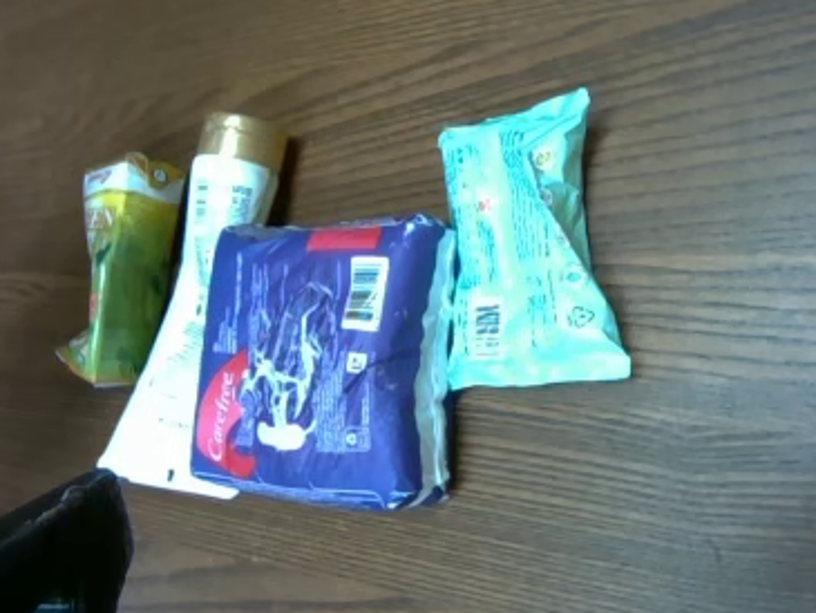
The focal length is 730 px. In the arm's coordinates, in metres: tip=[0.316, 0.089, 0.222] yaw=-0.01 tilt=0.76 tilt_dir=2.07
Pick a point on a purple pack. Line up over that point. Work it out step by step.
Purple pack: at (325, 361)
Spot straight below the gripper: (712, 436)
Offset right in the picture ≈ -0.154 m
Offset up in the picture ≈ 0.030 m
Picture right, in the arm's axes = (cos(yaw), sin(yaw)) = (cos(-0.01), sin(-0.01)) = (1.000, -0.010)
Picture up, in the arm's axes = (-sin(yaw), cos(yaw)) = (0.010, 1.000)
Move = offset right × picture right + offset up × picture up = -0.154 × (1.000, -0.010) + 0.030 × (0.010, 1.000) = (-0.154, 0.032) m
Goal = tip + move = (0.316, 0.089) + (-0.154, 0.032) = (0.162, 0.121) m
Length of the move = √((-0.154)² + 0.032²) = 0.157 m
Lined up to begin with (within 0.02 m)? 0.157 ≥ 0.02, so no
